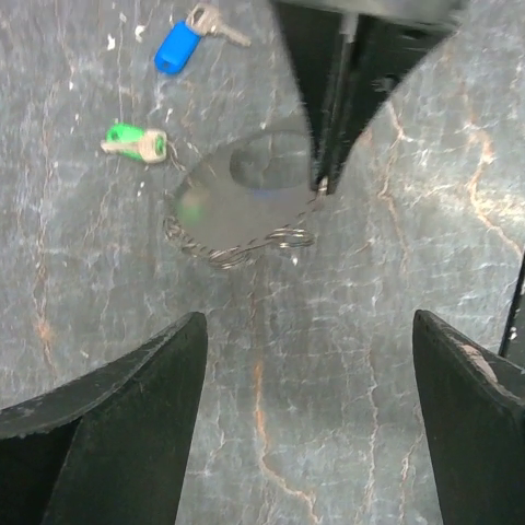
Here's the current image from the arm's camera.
How far do I shift left or right to line up with the blue key at x=182, y=41?
Answer: 9.7 centimeters to the left or so.
